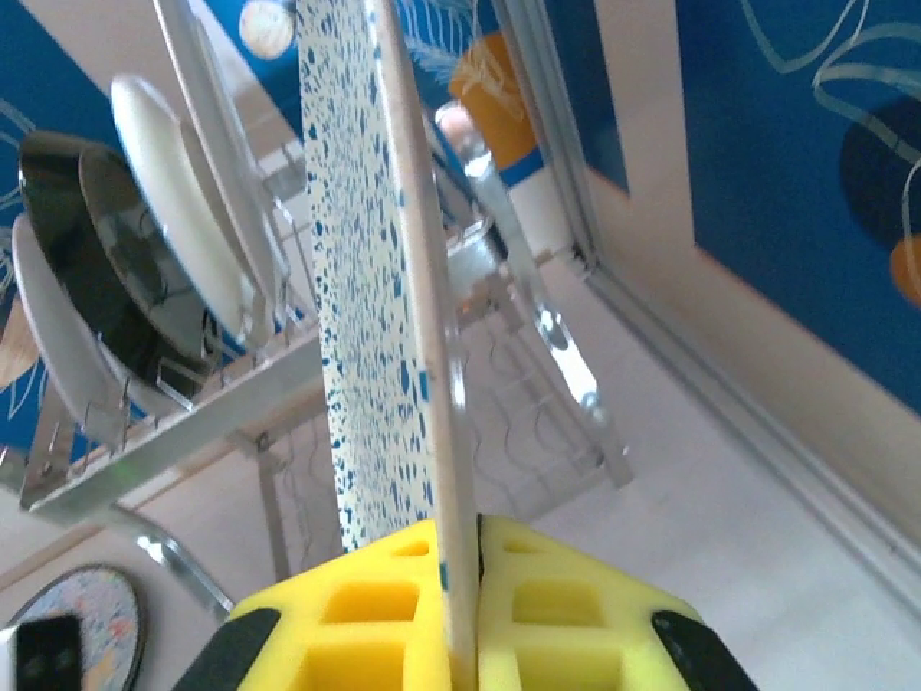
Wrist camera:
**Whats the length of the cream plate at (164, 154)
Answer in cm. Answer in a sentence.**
The estimate for the length of the cream plate at (164, 154) is 17.8cm.

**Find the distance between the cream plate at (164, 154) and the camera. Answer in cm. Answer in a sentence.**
The cream plate at (164, 154) has a depth from the camera of 32.0cm.

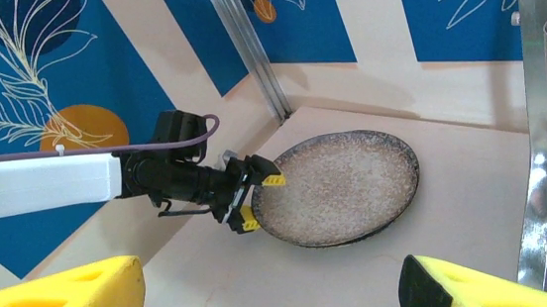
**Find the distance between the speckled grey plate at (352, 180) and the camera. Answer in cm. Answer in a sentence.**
The speckled grey plate at (352, 180) has a depth from the camera of 65.8cm.

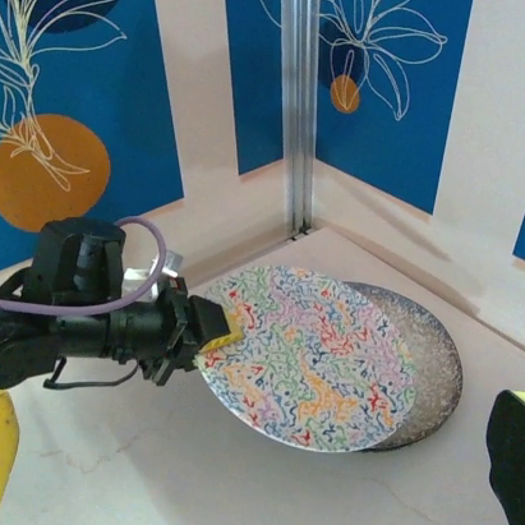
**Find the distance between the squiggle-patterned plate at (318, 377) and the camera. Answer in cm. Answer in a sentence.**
The squiggle-patterned plate at (318, 377) has a depth from the camera of 52.3cm.

